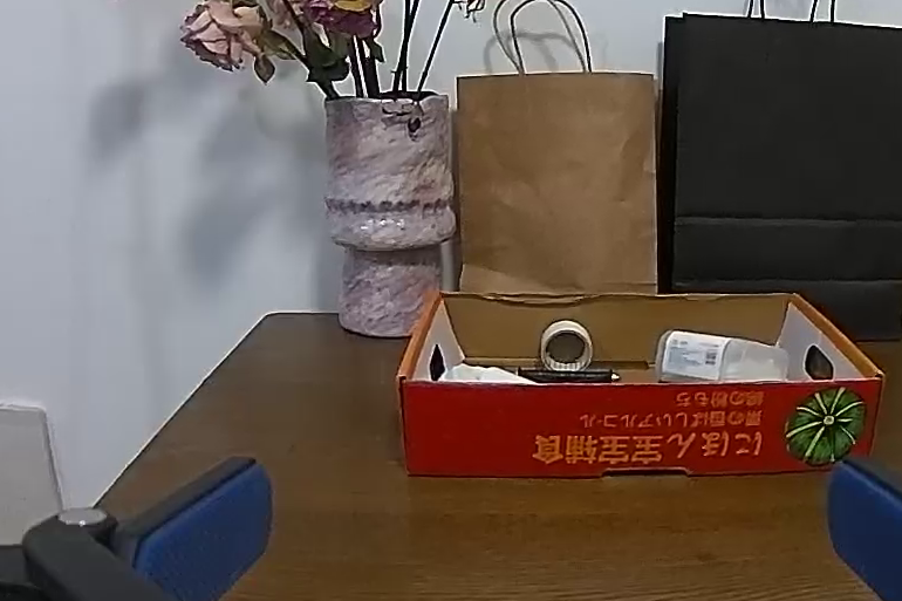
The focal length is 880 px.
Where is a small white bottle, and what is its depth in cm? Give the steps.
Pixel: (689, 356)
Opposite edges: (656, 356), (788, 356)
Span in pixels = 788 - 656 = 132 px
Real span ≈ 10.2 cm
Distance from the camera = focal length * real span / span in pixels = 880 * 10.2 / 132 = 68.0 cm
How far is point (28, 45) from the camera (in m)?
0.903
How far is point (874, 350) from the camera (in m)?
0.835
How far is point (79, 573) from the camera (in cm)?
7.7
